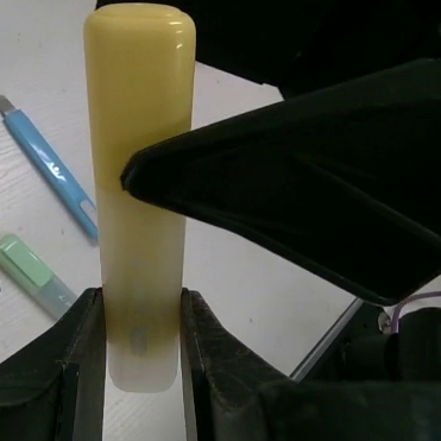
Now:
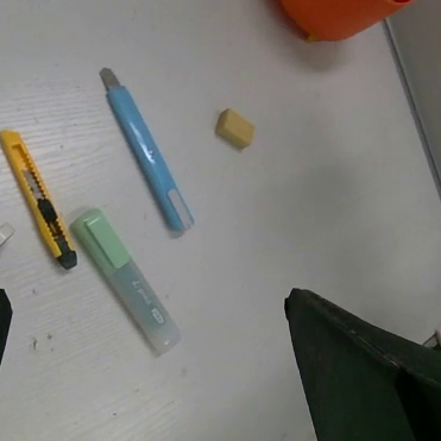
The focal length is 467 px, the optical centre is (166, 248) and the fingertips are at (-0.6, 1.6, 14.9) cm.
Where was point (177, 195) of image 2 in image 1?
[90, 205]
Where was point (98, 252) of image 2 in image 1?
[19, 275]
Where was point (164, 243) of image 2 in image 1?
[86, 252]
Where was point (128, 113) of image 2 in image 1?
[29, 136]
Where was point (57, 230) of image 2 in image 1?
out of view
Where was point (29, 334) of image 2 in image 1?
out of view
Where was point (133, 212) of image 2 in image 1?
[50, 229]
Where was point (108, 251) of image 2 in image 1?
[29, 272]
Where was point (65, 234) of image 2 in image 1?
out of view
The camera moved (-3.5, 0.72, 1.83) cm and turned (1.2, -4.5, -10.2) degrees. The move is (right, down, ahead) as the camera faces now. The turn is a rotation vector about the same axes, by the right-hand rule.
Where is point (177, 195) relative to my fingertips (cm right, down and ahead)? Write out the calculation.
Match in image 1: (90, 205)
Lens distortion: small
Corrected for the turn = (90, 205) rotated by (-1.2, 4.5, 10.2) degrees = (135, 206)
Disparity in x = 135 - 177 = -42 px
Pixels from centre = 135 - 166 = -31 px
Depth = (focal length * move right - pixels from centre * move ahead) / disparity = (467 * (-3.5) - (-31) * 1.83) / (-42) = (-1634.5 - (-56.73)) / (-42) = -1577.77 / (-42) = 37.6 cm
Right of the camera = (x - centre x) * depth / focal length = (177 - 166) * 37.6 / 467 = 0.9 cm
Down from the camera = (y - centre y) * depth / focal length = (195 - 248) * 37.6 / 467 = -4.3 cm
From the fingertips = (right, down, depth) - fingertips = (0.9, -4.3, 37.6) - (-0.6, 1.6, 14.9) = (1.5, -5.9, 22.7) cm
Would closing now pinch that exact spot? no
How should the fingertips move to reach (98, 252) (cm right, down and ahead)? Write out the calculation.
Match in image 1: (19, 275)
Lens distortion: small
Corrected for the turn = (19, 275) rotated by (-1.2, 4.5, 10.2) degrees = (55, 261)
Disparity in x = 55 - 98 = -43 px
Pixels from centre = 55 - 166 = -111 px
Depth = (focal length * move right - pixels from centre * move ahead) / disparity = (467 * (-3.5) - (-111) * 1.83) / (-43) = (-1634.5 - (-203.13)) / (-43) = -1431.37 / (-43) = 33.3 cm
Right of the camera = (x - centre x) * depth / focal length = (98 - 166) * 33.3 / 467 = -4.8 cm
Down from the camera = (y - centre y) * depth / focal length = (252 - 248) * 33.3 / 467 = 0.3 cm
From the fingertips = (right, down, depth) - fingertips = (-4.8, 0.3, 33.3) - (-0.6, 1.6, 14.9) = (-4.2, -1.3, 18.4) cm
Would closing now pinch that exact spot? no
